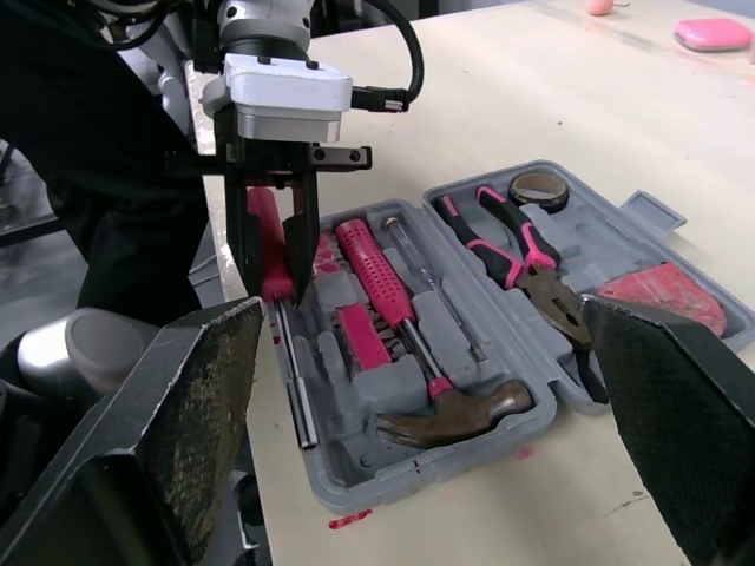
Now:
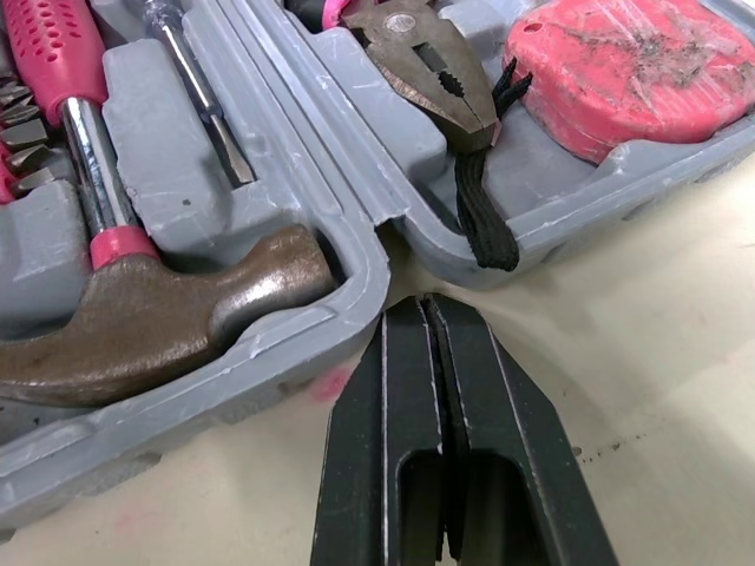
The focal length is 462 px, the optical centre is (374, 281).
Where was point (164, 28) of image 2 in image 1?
[432, 284]
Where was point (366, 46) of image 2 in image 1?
[529, 298]
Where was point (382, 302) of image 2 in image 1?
[555, 414]
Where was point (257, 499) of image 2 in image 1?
[498, 497]
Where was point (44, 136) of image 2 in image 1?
[393, 335]
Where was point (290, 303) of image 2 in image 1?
[517, 411]
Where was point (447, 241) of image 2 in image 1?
[578, 391]
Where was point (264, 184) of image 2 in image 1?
[492, 361]
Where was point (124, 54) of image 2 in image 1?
[422, 299]
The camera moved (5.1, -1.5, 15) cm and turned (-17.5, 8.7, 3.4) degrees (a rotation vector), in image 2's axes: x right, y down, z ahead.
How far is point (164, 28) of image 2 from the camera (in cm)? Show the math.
In image 1: (432, 284)
Lens distortion: small
Corrected for the turn = (432, 284) rotated by (17.5, -8.7, -3.4) degrees = (358, 137)
Shift in x = 358 - 164 = 194 px
Pixels from centre = 358 - 374 = -16 px
Depth = (focal length * move right - pixels from centre * move ahead) / shift = (462 * 5.1 - (-16) * 15) / 194 = (2356.2 - (-240)) / 194 = 2596.2 / 194 = 13.4 cm
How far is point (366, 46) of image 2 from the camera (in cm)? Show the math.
In image 1: (529, 298)
Lens distortion: small
Corrected for the turn = (529, 298) rotated by (17.5, -8.7, -3.4) degrees = (455, 148)
Shift in y = 148 - 46 = 102 px
Pixels from centre = 148 - 281 = -133 px
Depth = (focal length * move down - pixels from centre * move ahead) / shift = (462 * (-1.5) - (-133) * 15) / 102 = (-693 - (-1995)) / 102 = 1302 / 102 = 12.8 cm
